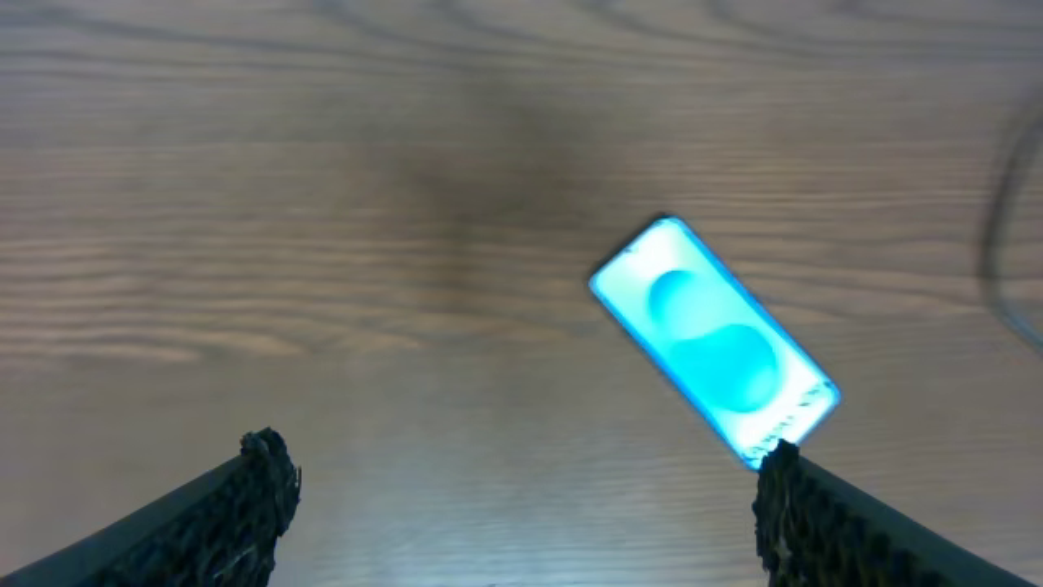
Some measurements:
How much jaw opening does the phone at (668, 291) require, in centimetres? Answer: Somewhere near 7.5 centimetres.
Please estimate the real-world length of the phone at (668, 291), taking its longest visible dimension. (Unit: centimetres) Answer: I'd guess 15.9 centimetres.
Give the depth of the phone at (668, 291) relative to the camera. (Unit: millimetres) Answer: It's 335 millimetres away.
